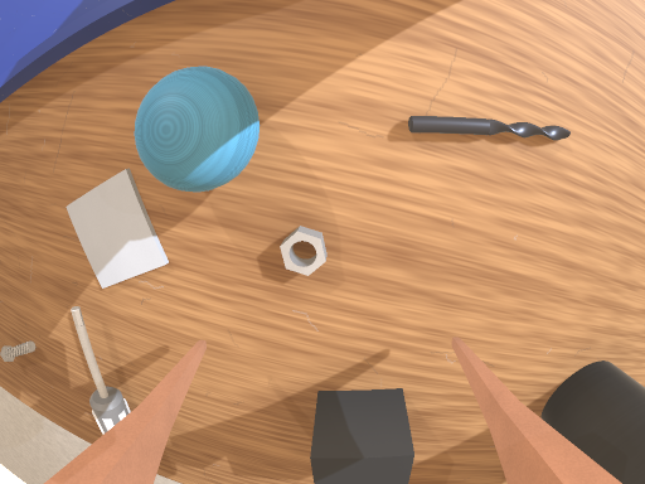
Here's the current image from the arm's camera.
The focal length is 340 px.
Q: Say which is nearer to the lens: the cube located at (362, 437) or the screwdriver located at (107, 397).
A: the cube
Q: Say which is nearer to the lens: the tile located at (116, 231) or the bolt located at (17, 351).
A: the tile
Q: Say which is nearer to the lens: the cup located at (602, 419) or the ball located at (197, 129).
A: the ball
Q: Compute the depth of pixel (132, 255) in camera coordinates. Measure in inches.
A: approx. 5.5 in
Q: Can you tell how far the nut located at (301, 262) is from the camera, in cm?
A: approx. 13.3 cm
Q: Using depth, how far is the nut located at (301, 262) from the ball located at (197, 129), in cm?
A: approx. 6.8 cm
